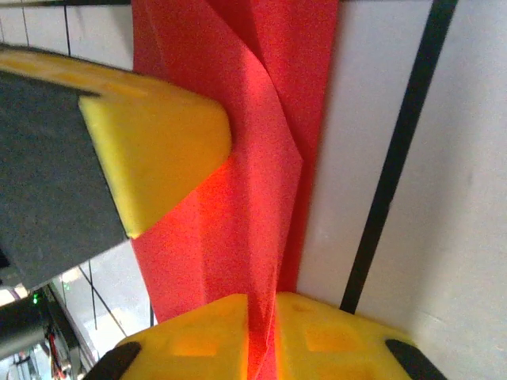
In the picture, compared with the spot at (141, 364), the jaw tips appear higher.
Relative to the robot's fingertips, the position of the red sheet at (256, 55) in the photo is higher.
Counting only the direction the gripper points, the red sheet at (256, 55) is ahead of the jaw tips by 2 cm.
